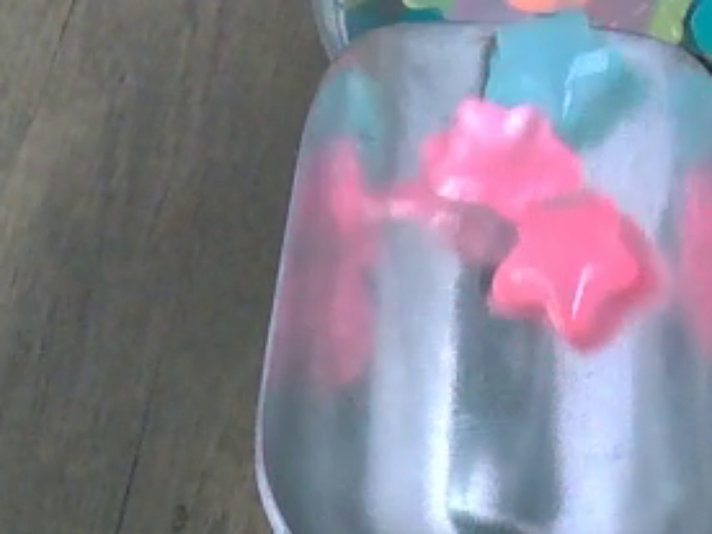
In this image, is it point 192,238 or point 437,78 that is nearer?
point 437,78

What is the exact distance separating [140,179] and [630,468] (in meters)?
0.18

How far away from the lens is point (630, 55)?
0.462 ft

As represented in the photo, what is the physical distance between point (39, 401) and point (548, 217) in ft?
0.55

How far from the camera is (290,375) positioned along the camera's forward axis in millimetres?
112

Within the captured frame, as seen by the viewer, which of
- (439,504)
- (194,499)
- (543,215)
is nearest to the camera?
(439,504)

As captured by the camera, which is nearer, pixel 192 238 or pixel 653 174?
pixel 653 174

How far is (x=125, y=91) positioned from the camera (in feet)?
0.85

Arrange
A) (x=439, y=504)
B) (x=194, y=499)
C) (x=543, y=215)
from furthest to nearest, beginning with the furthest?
(x=194, y=499)
(x=543, y=215)
(x=439, y=504)

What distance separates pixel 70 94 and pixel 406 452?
0.18 meters

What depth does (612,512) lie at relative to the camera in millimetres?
99

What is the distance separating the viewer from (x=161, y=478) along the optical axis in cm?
24.3

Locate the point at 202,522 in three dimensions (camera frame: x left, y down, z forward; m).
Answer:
(0.035, 0.060, 0.239)

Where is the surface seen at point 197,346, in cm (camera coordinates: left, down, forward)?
(3.6, 1.9, 24.5)

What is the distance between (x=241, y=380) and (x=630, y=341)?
142 millimetres

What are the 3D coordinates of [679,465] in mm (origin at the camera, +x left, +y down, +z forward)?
(-34, 21, 102)

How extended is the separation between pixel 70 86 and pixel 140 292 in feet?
0.17

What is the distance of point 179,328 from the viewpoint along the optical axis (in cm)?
24.7

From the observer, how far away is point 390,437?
0.11 m

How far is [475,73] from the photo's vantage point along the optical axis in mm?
142

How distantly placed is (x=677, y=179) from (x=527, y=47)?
0.098 ft

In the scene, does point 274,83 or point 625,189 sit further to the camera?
point 274,83

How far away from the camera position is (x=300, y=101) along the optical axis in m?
0.25
